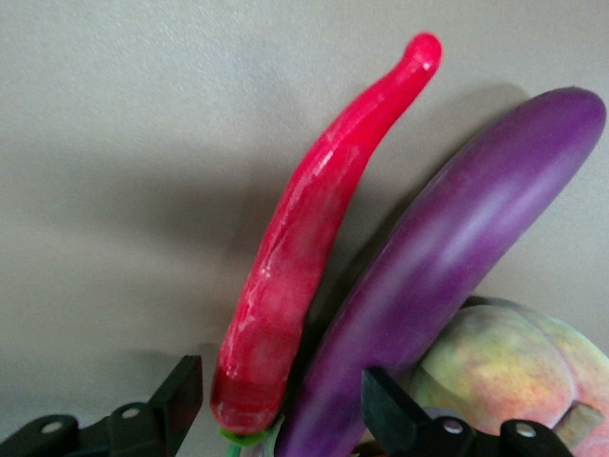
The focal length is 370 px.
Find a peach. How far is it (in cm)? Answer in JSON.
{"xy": [504, 362], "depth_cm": 13.0}
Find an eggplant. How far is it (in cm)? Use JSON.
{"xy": [472, 211], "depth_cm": 12.3}
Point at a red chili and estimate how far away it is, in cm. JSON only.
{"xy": [261, 342], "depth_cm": 14.2}
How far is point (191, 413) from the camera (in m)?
0.141
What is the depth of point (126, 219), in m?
0.143
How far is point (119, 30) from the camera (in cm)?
12.4
